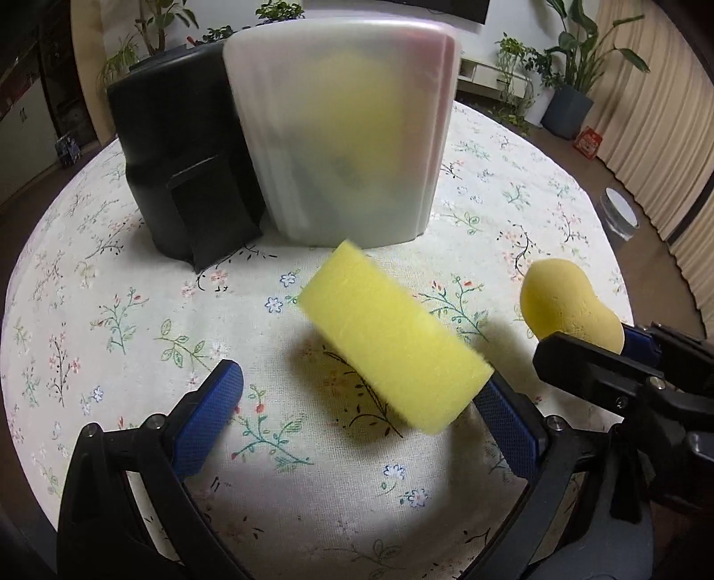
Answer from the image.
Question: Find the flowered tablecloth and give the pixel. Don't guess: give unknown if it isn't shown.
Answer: (513, 214)

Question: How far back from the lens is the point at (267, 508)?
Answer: around 3 in

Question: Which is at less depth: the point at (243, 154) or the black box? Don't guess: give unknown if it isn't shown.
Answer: the black box

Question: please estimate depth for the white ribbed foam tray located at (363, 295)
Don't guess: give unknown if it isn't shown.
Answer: unknown

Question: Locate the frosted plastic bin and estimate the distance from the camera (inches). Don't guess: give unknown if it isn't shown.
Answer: (344, 134), 4 in

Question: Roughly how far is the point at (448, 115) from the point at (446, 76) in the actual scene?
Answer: around 1 in

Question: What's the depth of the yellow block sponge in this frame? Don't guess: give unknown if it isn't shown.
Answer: around 3 in

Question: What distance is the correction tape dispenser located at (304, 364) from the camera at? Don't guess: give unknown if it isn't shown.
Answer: unknown

